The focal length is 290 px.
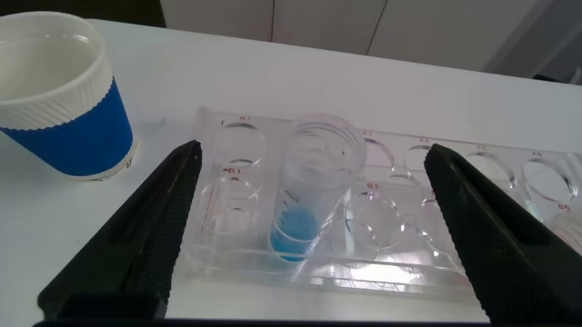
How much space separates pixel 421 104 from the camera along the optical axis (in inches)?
11.70

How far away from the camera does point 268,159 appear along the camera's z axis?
164mm

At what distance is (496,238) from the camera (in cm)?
7.8

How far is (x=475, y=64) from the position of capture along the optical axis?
91.5cm

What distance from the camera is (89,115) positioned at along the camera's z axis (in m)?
0.17

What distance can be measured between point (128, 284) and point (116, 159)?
7.03 inches

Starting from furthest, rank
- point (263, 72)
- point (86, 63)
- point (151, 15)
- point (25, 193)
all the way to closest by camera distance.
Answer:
point (151, 15)
point (263, 72)
point (25, 193)
point (86, 63)

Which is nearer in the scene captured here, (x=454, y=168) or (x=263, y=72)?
(x=454, y=168)

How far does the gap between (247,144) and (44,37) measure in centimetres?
14.2

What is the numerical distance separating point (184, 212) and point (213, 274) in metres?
0.11

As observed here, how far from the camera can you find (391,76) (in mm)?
314

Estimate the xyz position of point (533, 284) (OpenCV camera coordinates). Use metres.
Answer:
(0.057, 0.028, 0.067)

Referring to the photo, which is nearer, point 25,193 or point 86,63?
point 86,63

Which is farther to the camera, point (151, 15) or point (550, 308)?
point (151, 15)

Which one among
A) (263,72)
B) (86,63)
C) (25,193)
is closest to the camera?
(86,63)

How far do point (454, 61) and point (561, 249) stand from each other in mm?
1066

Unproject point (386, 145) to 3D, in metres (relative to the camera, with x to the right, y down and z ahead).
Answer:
(0.060, -0.010, 0.174)

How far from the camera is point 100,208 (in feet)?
0.69

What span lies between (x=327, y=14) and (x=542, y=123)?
36.89 inches

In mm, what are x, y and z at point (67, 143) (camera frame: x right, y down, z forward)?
(-132, -12, 177)

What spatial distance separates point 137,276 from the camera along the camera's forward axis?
69 mm

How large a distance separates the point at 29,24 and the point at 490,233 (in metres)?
0.25

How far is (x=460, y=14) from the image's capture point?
34.06 inches
